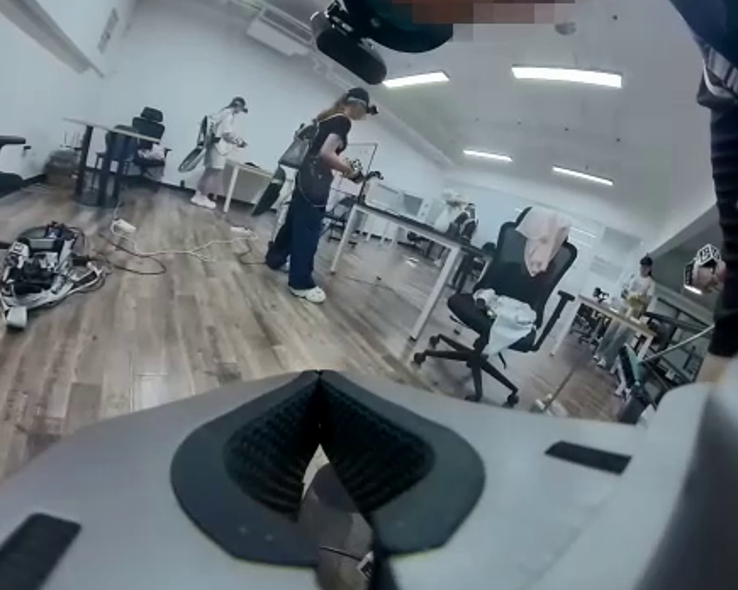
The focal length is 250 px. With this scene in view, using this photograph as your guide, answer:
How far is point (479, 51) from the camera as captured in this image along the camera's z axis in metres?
2.804

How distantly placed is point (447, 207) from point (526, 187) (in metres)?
4.989

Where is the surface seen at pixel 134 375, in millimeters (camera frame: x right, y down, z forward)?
(-759, 313, 645)

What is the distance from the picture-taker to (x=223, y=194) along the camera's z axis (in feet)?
10.982

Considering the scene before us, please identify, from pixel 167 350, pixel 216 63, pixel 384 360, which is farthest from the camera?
pixel 216 63

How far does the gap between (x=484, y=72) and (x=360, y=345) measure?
15.516 feet

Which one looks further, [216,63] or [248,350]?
[216,63]

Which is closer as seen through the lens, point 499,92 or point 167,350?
point 167,350

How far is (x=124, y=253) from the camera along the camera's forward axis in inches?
45.51

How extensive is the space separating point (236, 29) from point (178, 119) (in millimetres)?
1838

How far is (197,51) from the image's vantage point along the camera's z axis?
2.251 metres

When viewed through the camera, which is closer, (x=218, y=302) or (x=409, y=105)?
(x=218, y=302)

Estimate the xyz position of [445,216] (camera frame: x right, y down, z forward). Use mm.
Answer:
(572, -559, 1831)

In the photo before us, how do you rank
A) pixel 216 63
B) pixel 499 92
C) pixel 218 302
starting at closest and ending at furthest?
pixel 218 302, pixel 216 63, pixel 499 92

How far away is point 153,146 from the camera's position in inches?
98.28

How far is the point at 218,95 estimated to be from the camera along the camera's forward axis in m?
2.837

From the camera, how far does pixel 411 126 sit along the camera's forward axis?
5.029 metres

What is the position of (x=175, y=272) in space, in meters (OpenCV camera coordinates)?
(-1.177, -0.103, 1.298)

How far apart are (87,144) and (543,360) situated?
202.76 inches

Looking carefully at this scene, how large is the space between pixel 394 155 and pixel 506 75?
9.700 feet

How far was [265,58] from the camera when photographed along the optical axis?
2.939 m

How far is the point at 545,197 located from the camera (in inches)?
200.65

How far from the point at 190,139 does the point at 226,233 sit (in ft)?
7.469
